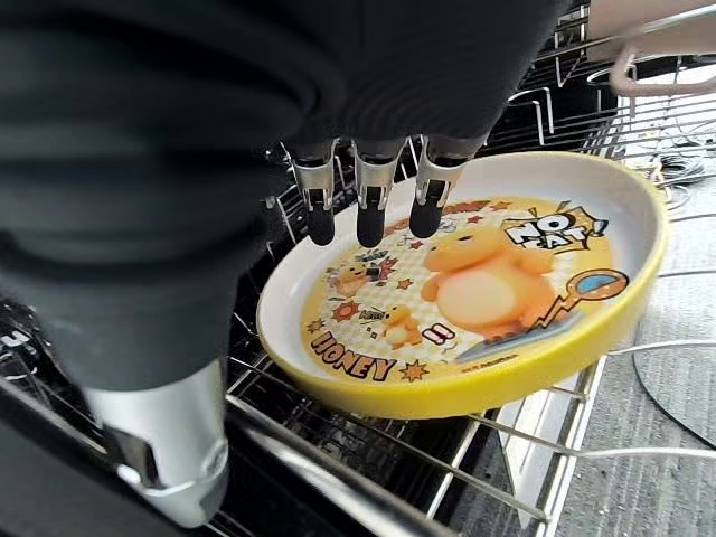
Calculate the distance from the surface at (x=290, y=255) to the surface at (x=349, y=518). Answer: About 7.3 in.
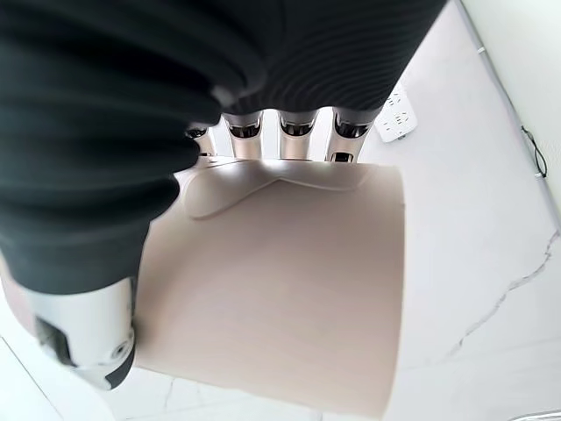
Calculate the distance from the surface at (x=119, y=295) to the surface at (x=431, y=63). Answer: About 27.5 in.
